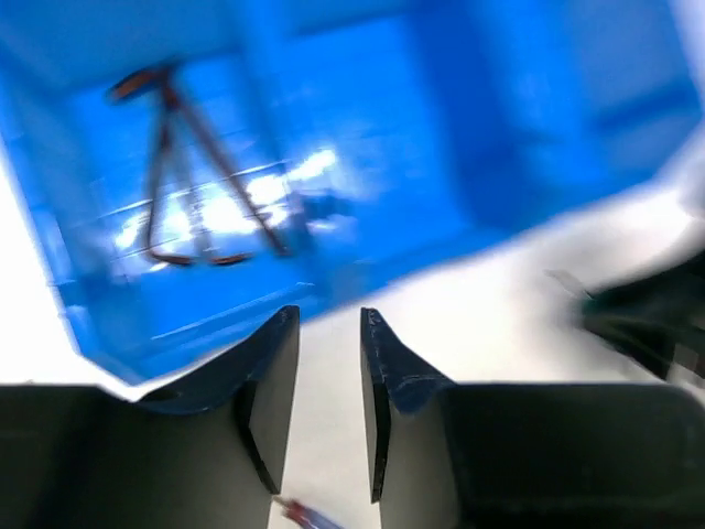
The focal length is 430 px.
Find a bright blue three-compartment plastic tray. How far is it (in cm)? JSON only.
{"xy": [402, 132], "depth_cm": 37.9}
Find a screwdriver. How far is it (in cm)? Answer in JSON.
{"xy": [297, 511], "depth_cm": 35.1}
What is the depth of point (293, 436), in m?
0.359
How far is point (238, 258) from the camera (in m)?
0.346
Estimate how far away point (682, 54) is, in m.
0.316
